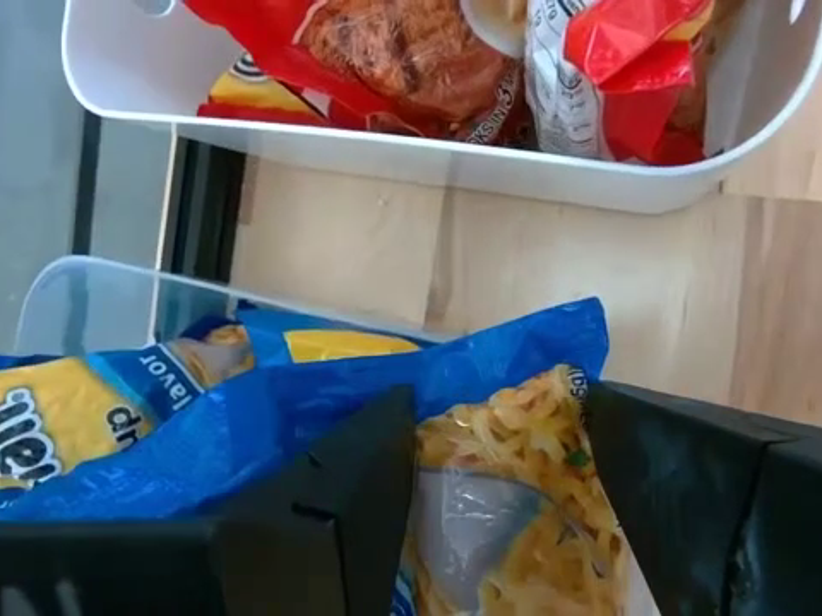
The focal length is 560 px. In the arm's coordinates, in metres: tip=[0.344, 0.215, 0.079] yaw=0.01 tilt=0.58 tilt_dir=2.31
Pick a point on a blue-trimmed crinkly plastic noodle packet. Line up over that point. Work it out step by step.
Blue-trimmed crinkly plastic noodle packet: at (487, 454)
Spot straight below the gripper: (501, 409)
Offset right in the picture ≈ 0.001 m
Offset up in the picture ≈ -0.007 m
Picture right, in the arm's axes = (cos(yaw), sin(yaw)) = (cos(0.01), sin(0.01)) = (1.000, 0.010)
Picture up, in the arm's axes = (-sin(yaw), cos(yaw)) = (-0.010, 1.000)
Move = offset right · picture right + offset up · picture up = 0.001 · (1.000, 0.010) + (-0.007) · (-0.010, 1.000) = (0.001, -0.007) m
New position = tip + move = (0.344, 0.215) + (0.001, -0.007) = (0.345, 0.208) m
Distance to move = √(0.001² + (-0.007)²) = 0.007 m
Lined up to begin with (within 0.02 m)? 0.007 < 0.02, so yes
